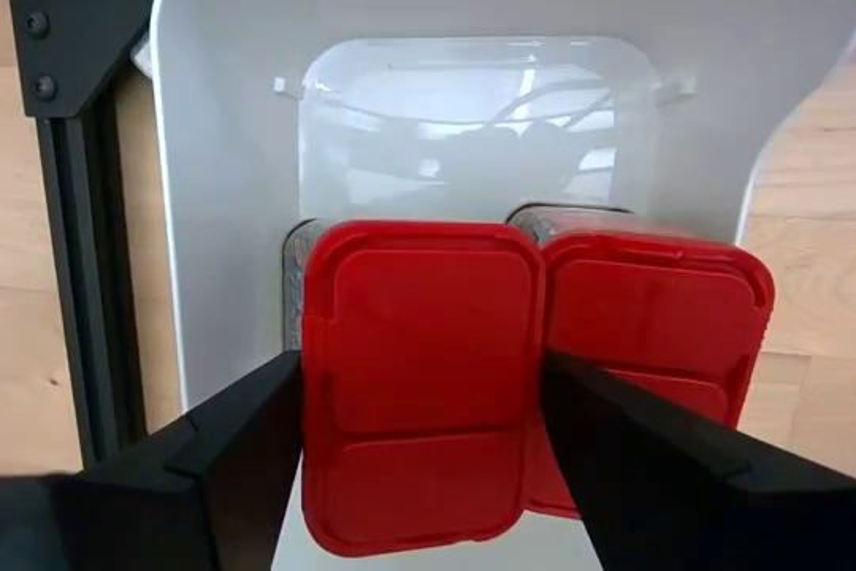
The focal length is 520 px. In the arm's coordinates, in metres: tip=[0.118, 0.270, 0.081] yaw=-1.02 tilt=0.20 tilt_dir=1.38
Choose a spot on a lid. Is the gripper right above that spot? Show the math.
Lid: at (422, 287)
Going straight down, the gripper lands at: (419, 380)
Gap right in the image ≈ 0.001 m
Gap up in the image ≈ 0.023 m
Image right, in the arm's axes = (cos(yaw), sin(yaw)) = (cos(-1.02), sin(-1.02)) = (0.523, -0.852)
Image up, in the arm's axes = (-sin(yaw), cos(yaw)) = (0.852, 0.523)
Move = gap right × image right + gap up × image up = 0.001 × (0.523, -0.852) + 0.023 × (0.852, 0.523) = (0.020, 0.011) m
Target = tip + move = (0.118, 0.270) + (0.020, 0.011) = (0.138, 0.281) m
Distance to move = √(0.020² + 0.011²) = 0.023 m
Lined up (within 0.02 m)? 0.023 ≥ 0.02, so no
